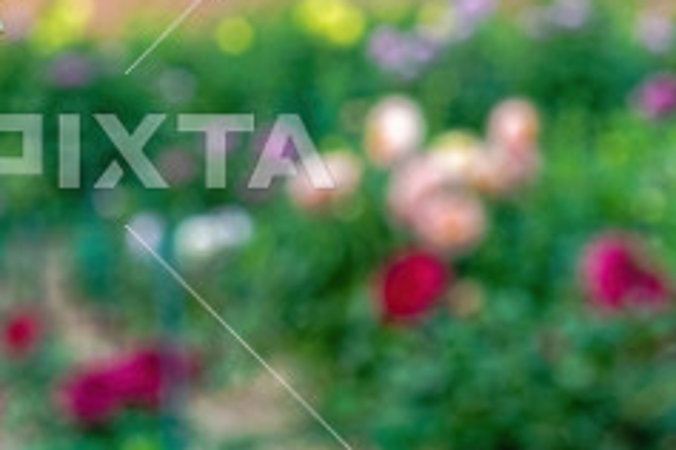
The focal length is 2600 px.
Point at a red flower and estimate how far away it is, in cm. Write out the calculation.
Position in the image: (124, 385)
Opposite edges: (64, 403), (189, 363)
Apparent size = √((189 − 64)² + (403 − 363)²) = 131 px
Physical size ≈ 11.1 cm
Depth = focal length × physical size ÷ apparent size = 2600 × 11.1 ÷ 131 = 220.3 cm
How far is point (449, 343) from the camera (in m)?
2.387
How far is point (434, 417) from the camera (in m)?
2.369
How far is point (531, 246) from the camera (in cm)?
315.6
